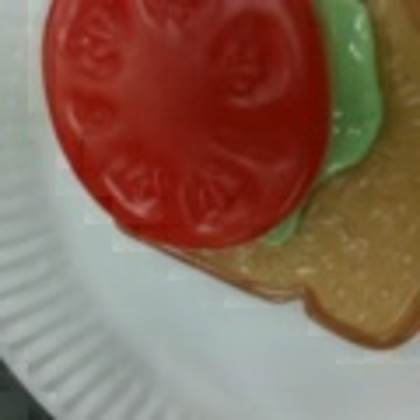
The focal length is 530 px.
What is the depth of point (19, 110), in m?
0.15
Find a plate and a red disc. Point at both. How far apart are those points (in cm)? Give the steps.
Plate: at (96, 323), depth ≈ 17.8 cm
Red disc: at (194, 124), depth ≈ 10.8 cm
Gap across the image ≈ 6.5 cm
Depth gap = 17.8 - 10.8 = 7.0 cm
Straight-line distance = √(gap across the image² + depth gap²) = √(6.5² + 7.0²) = 9.6 cm
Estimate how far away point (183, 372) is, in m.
0.18
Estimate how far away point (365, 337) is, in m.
0.13
